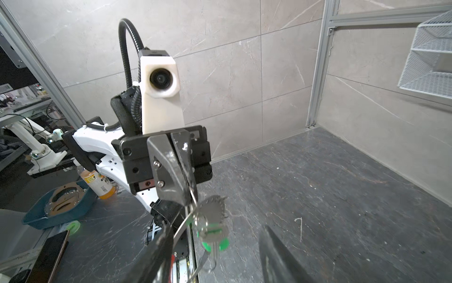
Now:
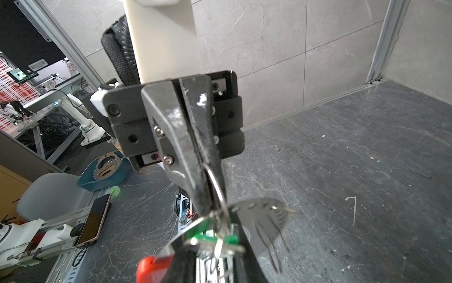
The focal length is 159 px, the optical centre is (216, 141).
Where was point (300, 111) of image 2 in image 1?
[260, 147]
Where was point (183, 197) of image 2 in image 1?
[155, 228]
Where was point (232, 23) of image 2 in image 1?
[207, 75]
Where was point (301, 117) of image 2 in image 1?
[261, 151]
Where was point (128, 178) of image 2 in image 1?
[91, 211]
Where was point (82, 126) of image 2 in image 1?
[33, 152]
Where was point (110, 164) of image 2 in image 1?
[70, 195]
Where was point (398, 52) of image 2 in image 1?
[322, 108]
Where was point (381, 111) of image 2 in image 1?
[315, 150]
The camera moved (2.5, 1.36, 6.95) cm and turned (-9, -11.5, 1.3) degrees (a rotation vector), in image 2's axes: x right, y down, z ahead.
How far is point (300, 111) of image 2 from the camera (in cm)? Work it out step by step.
In image 1: (260, 147)
Lens distortion: small
Corrected for the turn = (260, 147) rotated by (9, 11.5, -1.3) degrees = (297, 120)
Shift in y = 120 - 111 = 9 px, too small to triangulate
Depth: about 63.3 cm
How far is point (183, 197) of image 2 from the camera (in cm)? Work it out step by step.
In image 1: (155, 228)
Lens distortion: small, but non-square pixels can throw off triangulation
Depth: about 53.7 cm
